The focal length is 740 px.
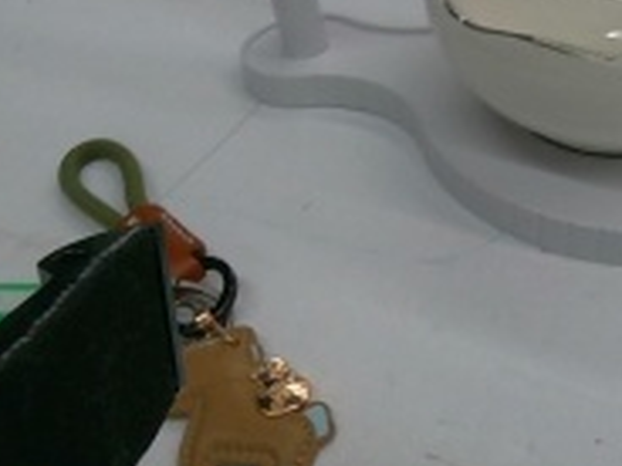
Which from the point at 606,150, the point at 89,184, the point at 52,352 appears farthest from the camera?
the point at 89,184

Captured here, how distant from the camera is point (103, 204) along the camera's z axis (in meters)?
0.291

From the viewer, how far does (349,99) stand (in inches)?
12.35

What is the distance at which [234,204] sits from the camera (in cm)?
28.4

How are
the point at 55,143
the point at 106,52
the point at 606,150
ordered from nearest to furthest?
1. the point at 606,150
2. the point at 55,143
3. the point at 106,52

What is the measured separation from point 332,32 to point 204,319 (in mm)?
165

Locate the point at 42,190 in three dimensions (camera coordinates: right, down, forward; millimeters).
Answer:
(-103, -17, 310)

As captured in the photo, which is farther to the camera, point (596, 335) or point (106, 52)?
point (106, 52)

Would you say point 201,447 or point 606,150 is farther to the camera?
point 606,150

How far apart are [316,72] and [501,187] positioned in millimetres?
107

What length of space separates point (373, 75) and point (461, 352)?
13.9cm

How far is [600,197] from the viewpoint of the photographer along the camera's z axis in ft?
0.760

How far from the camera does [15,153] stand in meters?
0.334

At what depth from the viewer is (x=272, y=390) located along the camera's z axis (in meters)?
0.214

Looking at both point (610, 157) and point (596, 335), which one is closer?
point (596, 335)

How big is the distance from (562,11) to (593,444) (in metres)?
0.167

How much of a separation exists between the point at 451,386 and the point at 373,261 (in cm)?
5.7

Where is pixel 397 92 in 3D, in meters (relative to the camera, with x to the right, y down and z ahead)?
(0.035, -0.057, 0.295)

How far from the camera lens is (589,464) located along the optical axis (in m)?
0.181

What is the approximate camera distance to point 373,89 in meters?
0.305

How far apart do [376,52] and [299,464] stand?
189 millimetres

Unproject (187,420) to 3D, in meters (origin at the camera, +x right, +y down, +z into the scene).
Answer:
(-0.033, 0.052, 0.213)

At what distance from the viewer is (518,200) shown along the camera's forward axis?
23.8cm
